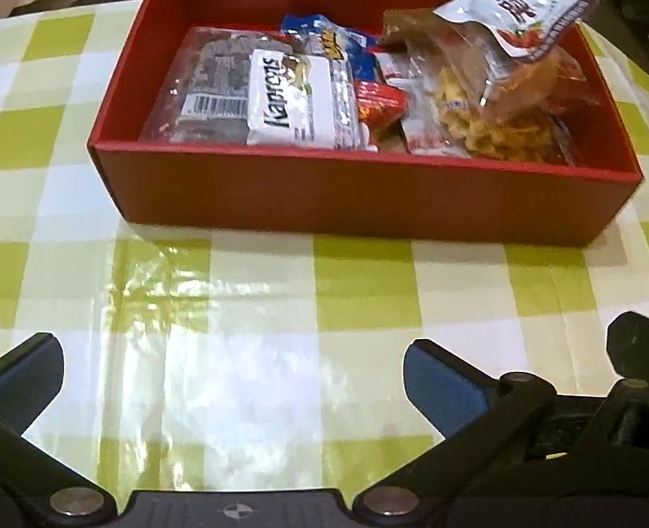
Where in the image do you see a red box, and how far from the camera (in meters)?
(353, 203), 0.266 meters

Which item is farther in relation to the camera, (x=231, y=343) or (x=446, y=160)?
(x=231, y=343)

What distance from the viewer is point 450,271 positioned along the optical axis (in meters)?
0.29

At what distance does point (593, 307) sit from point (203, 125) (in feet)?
0.80

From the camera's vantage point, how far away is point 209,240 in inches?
11.37

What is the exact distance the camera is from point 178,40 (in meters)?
0.35

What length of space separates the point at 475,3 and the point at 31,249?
0.30m

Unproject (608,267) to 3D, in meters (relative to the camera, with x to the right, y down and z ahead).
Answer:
(0.176, 0.005, 0.295)

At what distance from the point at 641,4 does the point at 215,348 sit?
2.591ft

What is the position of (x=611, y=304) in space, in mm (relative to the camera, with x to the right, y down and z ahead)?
(172, 26, 285)

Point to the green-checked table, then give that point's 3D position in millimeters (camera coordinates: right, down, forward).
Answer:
[25,182], at (-189, -51, 299)

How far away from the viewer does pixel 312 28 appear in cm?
34.3

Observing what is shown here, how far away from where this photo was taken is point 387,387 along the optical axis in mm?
259

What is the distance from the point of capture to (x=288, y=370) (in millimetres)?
260

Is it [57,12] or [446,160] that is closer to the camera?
[446,160]

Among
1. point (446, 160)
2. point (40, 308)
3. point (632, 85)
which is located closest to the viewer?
point (446, 160)

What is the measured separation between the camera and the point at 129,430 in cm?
24.0

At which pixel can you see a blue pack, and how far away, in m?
(321,35), 0.338 m

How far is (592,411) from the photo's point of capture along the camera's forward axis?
87mm

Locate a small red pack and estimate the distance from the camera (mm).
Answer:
[378, 103], 299 mm

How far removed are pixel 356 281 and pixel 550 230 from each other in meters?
0.12
